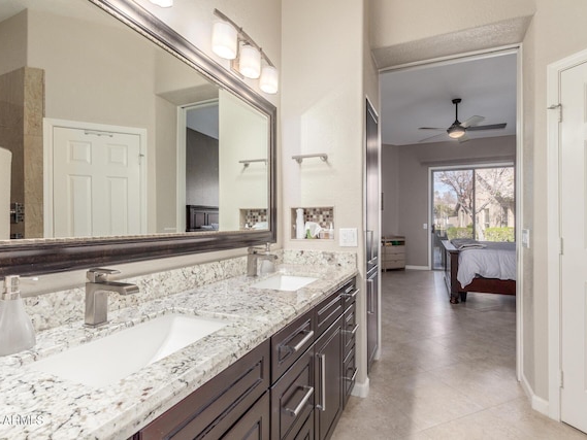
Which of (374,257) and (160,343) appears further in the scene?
(374,257)

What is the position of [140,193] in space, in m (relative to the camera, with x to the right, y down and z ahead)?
(-0.60, -0.11, 1.30)

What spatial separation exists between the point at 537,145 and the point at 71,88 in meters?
2.44

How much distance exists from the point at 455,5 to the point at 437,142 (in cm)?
523

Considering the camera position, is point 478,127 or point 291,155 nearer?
point 291,155

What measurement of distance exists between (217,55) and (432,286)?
5196 millimetres

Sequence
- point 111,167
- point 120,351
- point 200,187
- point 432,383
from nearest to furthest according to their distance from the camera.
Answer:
point 120,351 < point 111,167 < point 200,187 < point 432,383

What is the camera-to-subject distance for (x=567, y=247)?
1851 millimetres

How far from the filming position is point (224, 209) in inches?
73.9

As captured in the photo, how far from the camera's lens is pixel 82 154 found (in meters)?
1.08

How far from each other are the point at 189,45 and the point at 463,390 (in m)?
2.73

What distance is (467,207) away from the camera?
7011mm

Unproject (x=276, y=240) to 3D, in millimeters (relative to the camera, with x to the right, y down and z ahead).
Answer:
(-119, 150, 2384)

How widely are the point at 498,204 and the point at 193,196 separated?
23.0 ft

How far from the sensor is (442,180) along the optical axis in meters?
7.28

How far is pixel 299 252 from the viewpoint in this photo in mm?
2402

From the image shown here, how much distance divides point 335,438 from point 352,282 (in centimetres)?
87

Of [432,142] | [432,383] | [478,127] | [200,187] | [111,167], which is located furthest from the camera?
[432,142]

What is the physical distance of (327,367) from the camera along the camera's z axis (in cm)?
161

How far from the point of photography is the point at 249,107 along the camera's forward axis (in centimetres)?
206

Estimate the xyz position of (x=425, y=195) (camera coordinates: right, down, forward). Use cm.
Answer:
(299, -56, 732)

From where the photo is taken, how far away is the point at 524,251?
89.3 inches

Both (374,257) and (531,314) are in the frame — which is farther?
(374,257)
